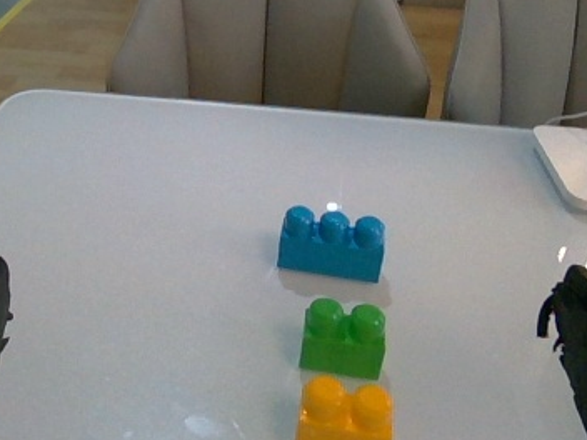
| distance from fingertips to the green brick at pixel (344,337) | 42.8cm. |
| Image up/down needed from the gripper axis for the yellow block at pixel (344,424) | Down. |
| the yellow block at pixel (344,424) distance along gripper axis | 20.8cm. |
